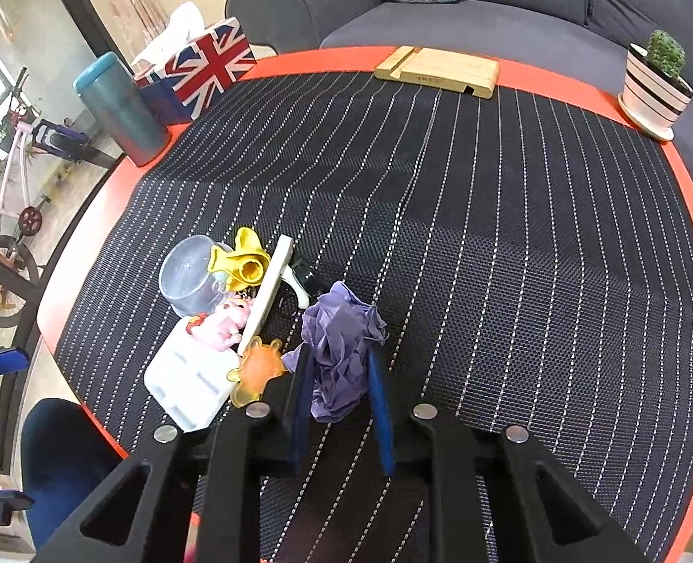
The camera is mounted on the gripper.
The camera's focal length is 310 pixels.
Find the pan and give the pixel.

This photo doesn't show any pan.

What's the depth to the orange jelly toy?

Approximately 152 mm.

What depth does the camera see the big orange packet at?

I can't find the big orange packet in this picture.

Where in the image do you see a yellow toy, and how far from the camera (in mm)?

column 242, row 260, 164 mm

Give the pixel coordinates of a crumpled purple paper ball.

column 344, row 339

Next: depth of the spot at pixel column 235, row 34 minus depth of the spot at pixel column 592, row 292.

176 mm, approximately.

Locate a pink toy with one point.

column 225, row 327

